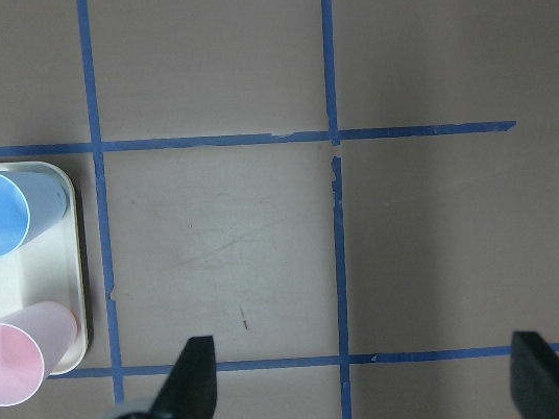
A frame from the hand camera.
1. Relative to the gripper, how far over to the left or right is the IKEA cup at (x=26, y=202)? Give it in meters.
0.264 m left, approximately.
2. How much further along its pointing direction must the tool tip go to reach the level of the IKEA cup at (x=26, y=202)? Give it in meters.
0.250 m.
